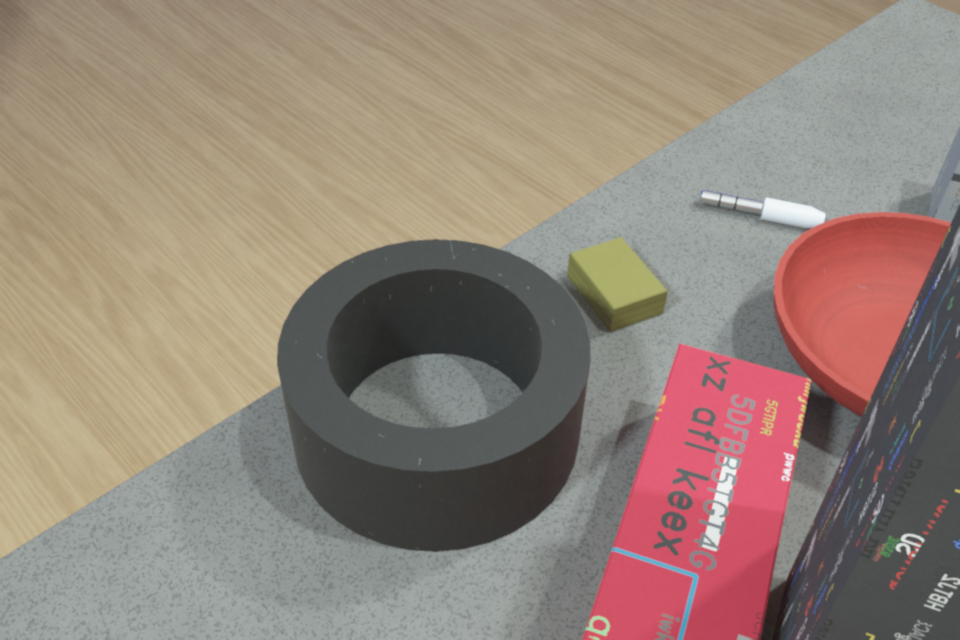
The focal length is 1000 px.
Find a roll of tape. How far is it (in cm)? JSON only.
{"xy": [445, 465], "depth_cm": 31.7}
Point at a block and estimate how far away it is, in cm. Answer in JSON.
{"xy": [616, 284], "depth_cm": 42.3}
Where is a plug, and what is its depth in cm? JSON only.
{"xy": [767, 209], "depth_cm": 46.9}
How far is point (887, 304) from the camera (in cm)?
43.2
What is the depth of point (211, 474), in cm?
37.1
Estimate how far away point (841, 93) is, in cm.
55.3
